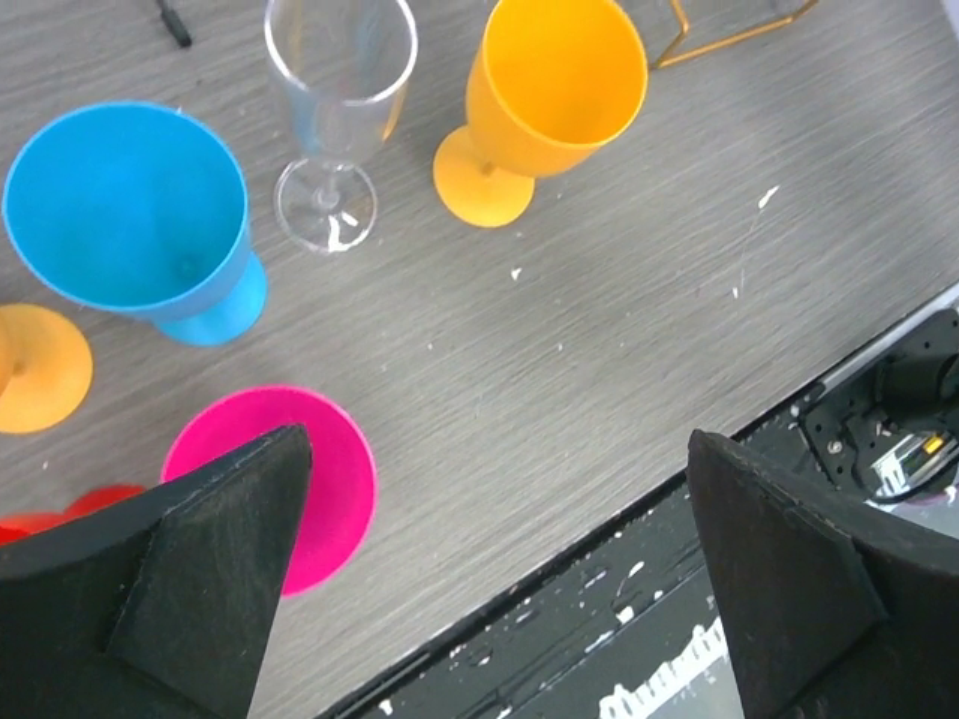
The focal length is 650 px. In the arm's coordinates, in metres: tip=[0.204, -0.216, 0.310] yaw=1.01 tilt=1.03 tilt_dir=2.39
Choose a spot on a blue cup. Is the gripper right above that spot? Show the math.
Blue cup: at (126, 190)
Spot straight below the gripper: (369, 442)
Gap right in the picture: about -0.127 m
Gap up in the picture: about 0.117 m
Picture right, in the arm's axes = (cos(yaw), sin(yaw)) = (cos(1.01), sin(1.01)) = (0.532, 0.847)
Picture up, in the arm's axes = (-sin(yaw), cos(yaw)) = (-0.847, 0.532)
Move = gap right * picture right + gap up * picture up = -0.127 * (0.532, 0.847) + 0.117 * (-0.847, 0.532) = (-0.167, -0.045) m
New position = tip + move = (0.204, -0.216) + (-0.167, -0.045) = (0.037, -0.261) m
Distance to move = sqrt((-0.167)^2 + (-0.045)^2) = 0.173 m
Lined up (within 0.02 m)? 0.173 >= 0.02, so no
